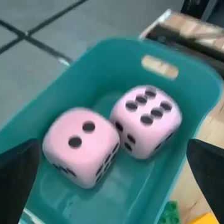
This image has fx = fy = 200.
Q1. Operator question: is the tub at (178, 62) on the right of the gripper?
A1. Yes.

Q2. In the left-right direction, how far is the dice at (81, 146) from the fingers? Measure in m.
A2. 0.031 m to the left.

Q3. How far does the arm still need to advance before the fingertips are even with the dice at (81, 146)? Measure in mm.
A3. ~120 mm.

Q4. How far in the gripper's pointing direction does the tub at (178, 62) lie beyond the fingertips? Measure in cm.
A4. ~20.9 cm.

